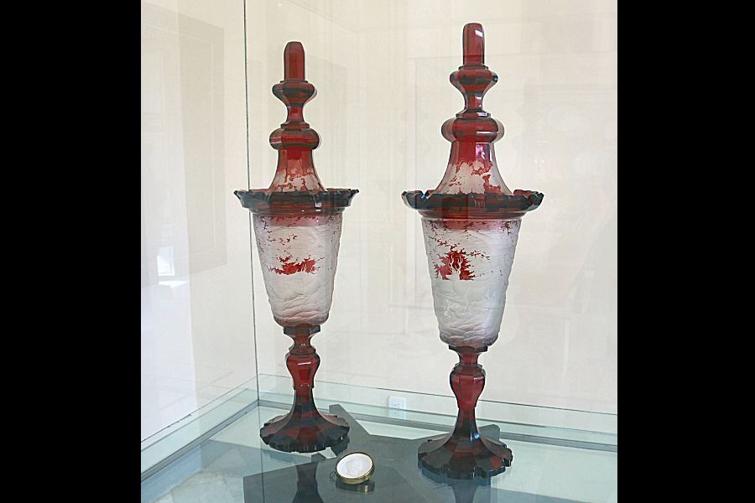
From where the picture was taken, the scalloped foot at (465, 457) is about 4.3 feet away.
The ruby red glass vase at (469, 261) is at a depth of 4.2 feet.
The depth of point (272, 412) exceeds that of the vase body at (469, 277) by 0.8 feet.
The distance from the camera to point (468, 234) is 4.1 feet.
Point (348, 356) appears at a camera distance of 4.9 feet.
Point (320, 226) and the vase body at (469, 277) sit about 0.8 feet from each other.
